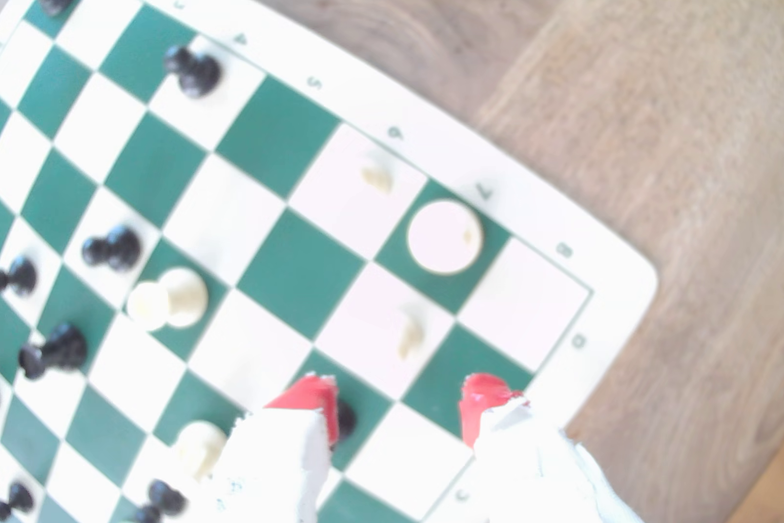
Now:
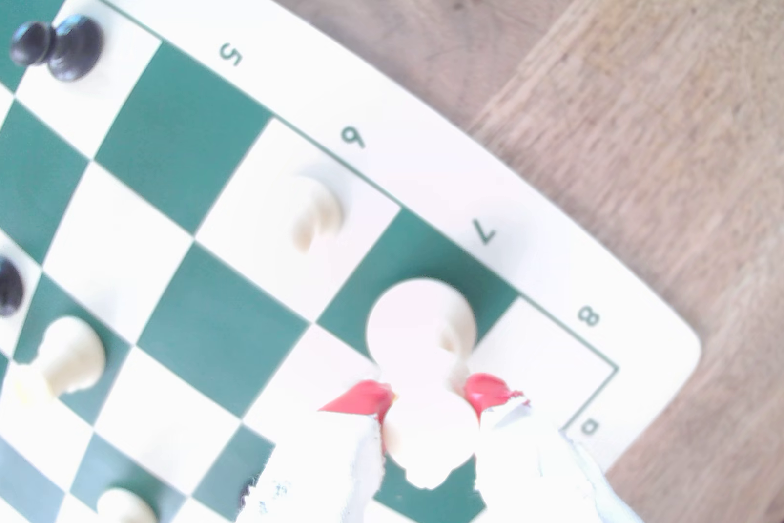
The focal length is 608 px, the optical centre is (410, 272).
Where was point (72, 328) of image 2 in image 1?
[183, 275]
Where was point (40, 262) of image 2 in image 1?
[160, 228]
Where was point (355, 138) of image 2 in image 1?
[397, 134]
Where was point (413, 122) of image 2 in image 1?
[434, 122]
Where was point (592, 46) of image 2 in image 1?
[546, 69]
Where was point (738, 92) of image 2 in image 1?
[655, 89]
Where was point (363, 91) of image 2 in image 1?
[401, 104]
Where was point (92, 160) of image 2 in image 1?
[213, 152]
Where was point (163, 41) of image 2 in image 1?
[267, 74]
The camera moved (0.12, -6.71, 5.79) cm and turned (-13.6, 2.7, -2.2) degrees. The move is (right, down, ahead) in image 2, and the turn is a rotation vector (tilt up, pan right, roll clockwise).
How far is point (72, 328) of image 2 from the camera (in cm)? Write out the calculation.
Same point in image 1: (183, 275)
Lens distortion: too large to triangulate
Depth ~ 14.1 cm
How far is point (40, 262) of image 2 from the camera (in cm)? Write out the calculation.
Same point in image 1: (160, 228)
Lens distortion: too large to triangulate
Depth ~ 14.1 cm
